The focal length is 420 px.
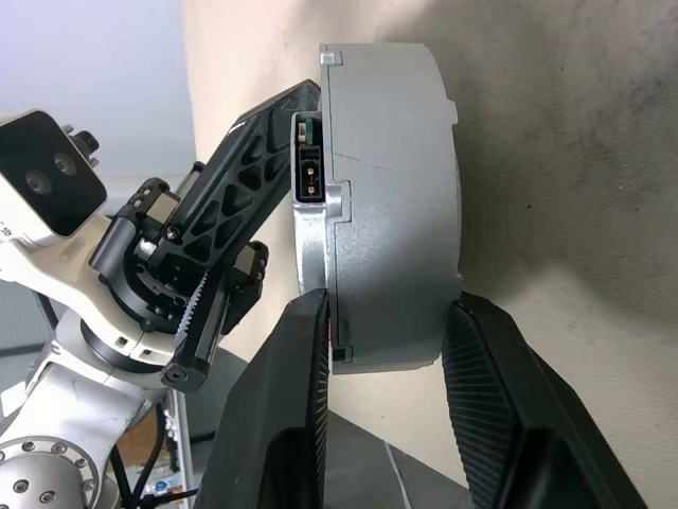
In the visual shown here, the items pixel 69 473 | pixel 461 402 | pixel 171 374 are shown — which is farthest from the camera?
pixel 69 473

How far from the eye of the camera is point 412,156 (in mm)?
82

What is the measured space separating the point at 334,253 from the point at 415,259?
16mm

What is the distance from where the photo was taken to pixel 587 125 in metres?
0.090

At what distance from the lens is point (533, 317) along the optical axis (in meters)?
0.108

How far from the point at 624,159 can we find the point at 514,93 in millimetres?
32

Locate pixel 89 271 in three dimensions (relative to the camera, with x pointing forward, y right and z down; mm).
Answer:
(151, -90, 7)

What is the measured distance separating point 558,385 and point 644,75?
0.202ft

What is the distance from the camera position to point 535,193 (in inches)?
4.04

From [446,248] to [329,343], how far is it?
0.102 feet

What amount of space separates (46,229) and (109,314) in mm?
37

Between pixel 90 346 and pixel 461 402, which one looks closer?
pixel 461 402

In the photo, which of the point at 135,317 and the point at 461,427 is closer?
the point at 461,427

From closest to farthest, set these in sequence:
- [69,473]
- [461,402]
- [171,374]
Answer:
[461,402]
[171,374]
[69,473]

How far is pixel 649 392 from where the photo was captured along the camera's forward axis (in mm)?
87

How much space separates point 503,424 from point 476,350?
0.043 feet

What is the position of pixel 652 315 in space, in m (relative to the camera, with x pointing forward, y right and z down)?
(0.084, 0.065, 0.013)

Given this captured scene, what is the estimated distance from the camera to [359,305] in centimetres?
8.5

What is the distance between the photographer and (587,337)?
0.097 m

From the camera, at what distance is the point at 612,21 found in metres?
0.082

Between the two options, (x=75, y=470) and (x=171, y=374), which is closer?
(x=171, y=374)

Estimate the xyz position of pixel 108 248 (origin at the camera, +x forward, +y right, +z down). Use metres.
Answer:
(0.144, -0.079, -0.002)

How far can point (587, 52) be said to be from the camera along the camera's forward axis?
0.088 meters
